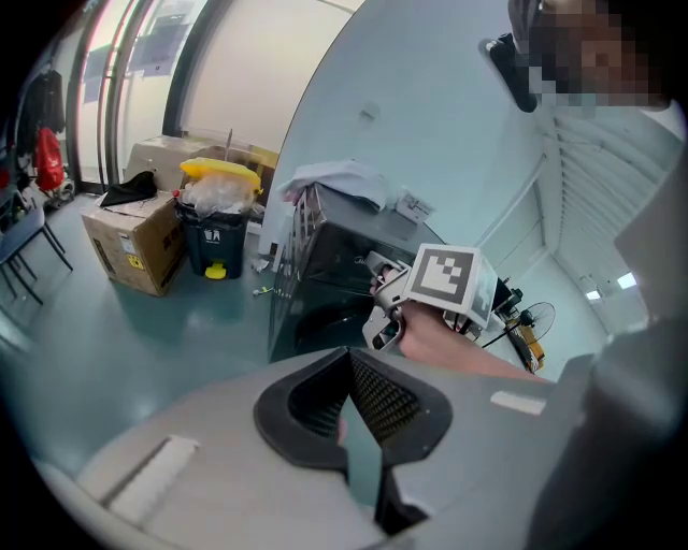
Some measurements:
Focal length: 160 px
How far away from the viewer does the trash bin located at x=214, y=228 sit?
Looks like 63.0 cm.

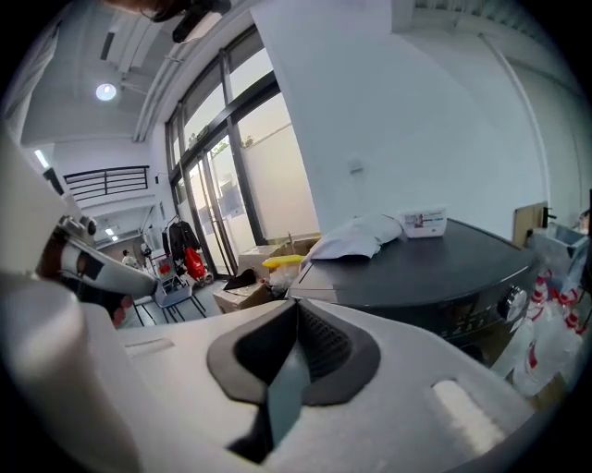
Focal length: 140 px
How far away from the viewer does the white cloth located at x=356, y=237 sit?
Looks like 37.1 cm.

